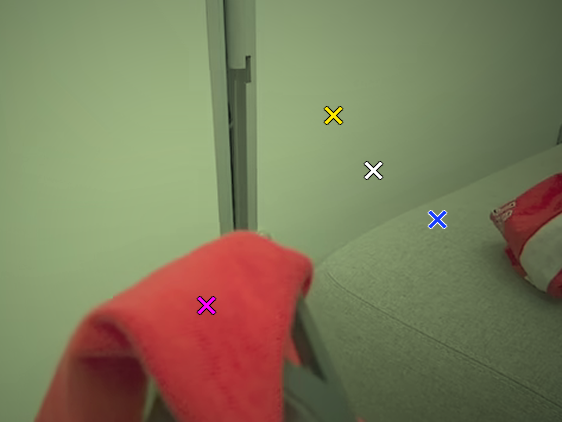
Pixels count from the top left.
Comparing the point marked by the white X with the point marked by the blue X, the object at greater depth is the point marked by the white X.
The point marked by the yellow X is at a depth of 911 mm.
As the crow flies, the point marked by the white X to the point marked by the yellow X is 161 mm.
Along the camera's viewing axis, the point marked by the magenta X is 82 mm out.
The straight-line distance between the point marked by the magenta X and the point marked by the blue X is 598 mm.
